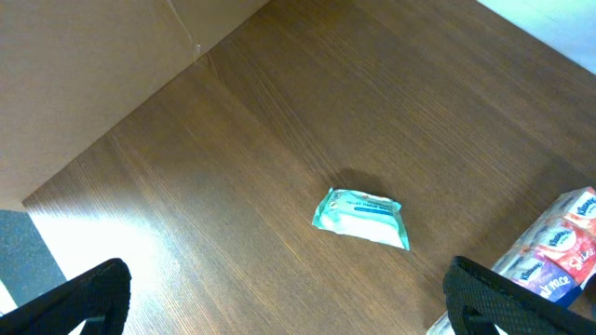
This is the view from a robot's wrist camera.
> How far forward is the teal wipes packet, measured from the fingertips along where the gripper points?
25.4 centimeters
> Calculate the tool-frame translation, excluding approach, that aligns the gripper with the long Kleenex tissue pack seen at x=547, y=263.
right by 28.3 centimeters and down by 17.5 centimeters
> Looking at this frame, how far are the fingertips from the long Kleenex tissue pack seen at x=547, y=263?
38.3 centimeters
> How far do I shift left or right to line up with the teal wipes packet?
right by 7.8 centimeters
